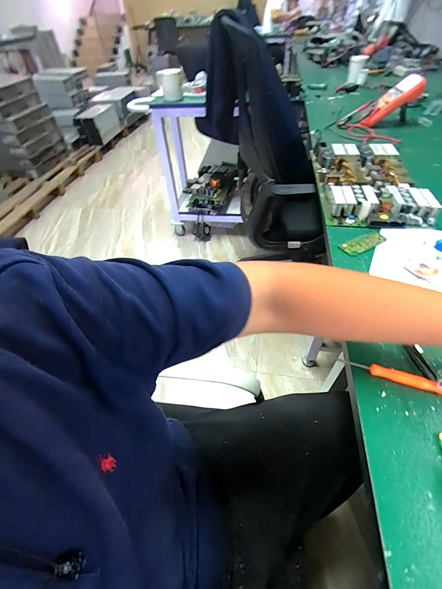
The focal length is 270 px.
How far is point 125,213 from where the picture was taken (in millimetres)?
2229

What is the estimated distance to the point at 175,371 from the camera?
0.503 m

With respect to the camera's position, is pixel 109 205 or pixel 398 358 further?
pixel 109 205

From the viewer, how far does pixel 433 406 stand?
0.951 ft

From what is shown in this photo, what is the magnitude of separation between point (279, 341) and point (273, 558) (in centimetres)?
89.1

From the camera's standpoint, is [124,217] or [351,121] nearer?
[351,121]

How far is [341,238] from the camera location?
0.504 m

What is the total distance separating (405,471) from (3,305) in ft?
1.168

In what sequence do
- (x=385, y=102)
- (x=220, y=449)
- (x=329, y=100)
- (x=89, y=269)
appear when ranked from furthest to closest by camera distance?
(x=329, y=100) > (x=385, y=102) > (x=220, y=449) > (x=89, y=269)

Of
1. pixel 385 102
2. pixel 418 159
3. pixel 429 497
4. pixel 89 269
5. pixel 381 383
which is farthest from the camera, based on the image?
pixel 385 102

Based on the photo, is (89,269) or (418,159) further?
(418,159)

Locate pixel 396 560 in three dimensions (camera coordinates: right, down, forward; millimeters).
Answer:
(139, 211, 213)

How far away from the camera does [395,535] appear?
223 millimetres

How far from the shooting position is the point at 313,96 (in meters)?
1.267

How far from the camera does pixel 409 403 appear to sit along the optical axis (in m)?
0.294

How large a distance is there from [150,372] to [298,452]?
1.127 ft

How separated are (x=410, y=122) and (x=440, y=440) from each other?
1.089 metres

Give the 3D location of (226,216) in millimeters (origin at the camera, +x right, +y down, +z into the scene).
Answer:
(32, -498, 1720)

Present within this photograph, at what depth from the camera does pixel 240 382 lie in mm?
508

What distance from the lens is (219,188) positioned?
5.347 ft

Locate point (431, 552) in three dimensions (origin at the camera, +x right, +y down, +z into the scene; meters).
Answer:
(0.169, 0.207, 0.215)

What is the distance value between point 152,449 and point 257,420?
0.253 metres

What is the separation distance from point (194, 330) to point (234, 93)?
111.1cm
